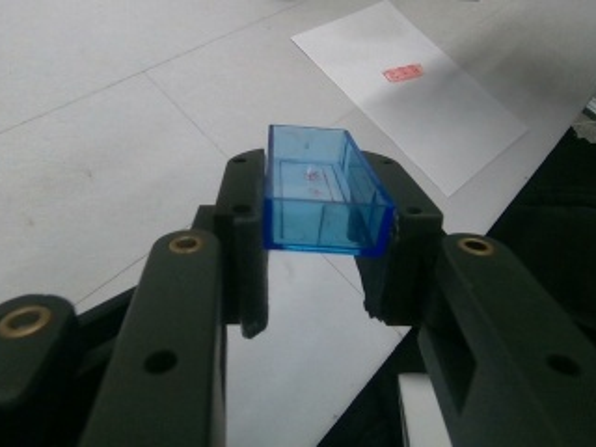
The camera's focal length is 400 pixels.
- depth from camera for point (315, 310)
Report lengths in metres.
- 0.187 metres
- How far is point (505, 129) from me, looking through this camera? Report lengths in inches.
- 11.4 inches
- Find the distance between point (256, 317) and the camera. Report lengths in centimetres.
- 9.1 centimetres
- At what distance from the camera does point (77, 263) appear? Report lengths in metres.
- 0.166 metres
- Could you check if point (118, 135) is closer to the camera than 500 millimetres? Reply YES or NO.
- YES
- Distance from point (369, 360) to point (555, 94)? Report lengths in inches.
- 11.0 inches
